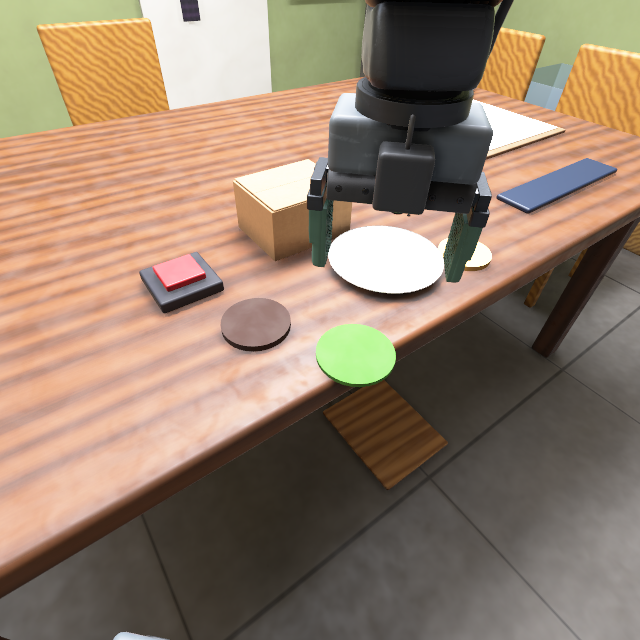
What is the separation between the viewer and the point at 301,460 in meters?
1.228

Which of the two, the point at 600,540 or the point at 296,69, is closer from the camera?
the point at 600,540

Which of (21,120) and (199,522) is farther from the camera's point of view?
(21,120)

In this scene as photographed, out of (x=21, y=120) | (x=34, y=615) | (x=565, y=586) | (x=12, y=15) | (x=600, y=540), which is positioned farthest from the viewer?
(x=21, y=120)

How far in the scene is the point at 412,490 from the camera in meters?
1.170

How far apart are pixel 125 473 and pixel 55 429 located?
0.104 meters

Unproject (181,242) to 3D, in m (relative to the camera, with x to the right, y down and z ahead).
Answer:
(-0.242, -0.136, 0.708)

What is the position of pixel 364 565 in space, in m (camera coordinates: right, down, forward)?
(0.113, 0.624, 1.029)

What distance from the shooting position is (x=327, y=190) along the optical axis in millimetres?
270

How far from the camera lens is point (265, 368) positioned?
0.511 metres

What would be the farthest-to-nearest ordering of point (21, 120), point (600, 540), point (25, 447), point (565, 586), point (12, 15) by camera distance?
point (21, 120) → point (12, 15) → point (600, 540) → point (565, 586) → point (25, 447)

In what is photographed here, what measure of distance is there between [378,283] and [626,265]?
78.98 inches

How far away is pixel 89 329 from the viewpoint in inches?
21.72

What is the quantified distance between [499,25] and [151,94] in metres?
2.088

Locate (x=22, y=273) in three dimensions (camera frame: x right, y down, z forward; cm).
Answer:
(-46.7, -7.3, 63.5)

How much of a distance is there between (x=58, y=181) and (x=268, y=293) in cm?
59.6

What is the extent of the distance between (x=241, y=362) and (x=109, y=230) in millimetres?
413

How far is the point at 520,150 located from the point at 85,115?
1.785 metres

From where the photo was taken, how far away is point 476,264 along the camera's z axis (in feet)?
2.192

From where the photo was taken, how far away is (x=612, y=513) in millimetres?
1138

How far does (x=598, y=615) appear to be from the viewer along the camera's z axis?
96.5cm

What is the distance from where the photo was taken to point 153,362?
51.3 centimetres

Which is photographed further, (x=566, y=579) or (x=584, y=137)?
(x=584, y=137)
